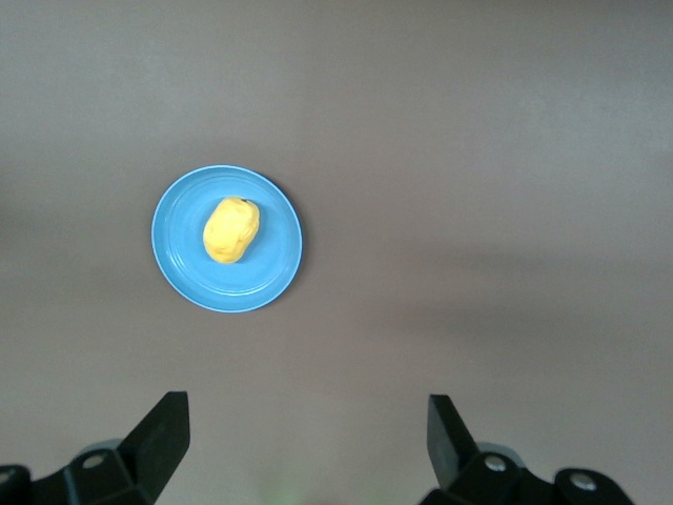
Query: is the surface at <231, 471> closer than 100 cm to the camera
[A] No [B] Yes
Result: [B]
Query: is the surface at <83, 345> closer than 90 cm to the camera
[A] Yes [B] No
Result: [A]
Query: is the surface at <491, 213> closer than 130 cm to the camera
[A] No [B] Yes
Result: [B]
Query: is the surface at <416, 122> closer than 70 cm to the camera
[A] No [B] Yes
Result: [B]
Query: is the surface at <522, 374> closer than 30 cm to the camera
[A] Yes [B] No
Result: [B]
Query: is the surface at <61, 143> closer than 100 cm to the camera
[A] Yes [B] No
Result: [A]
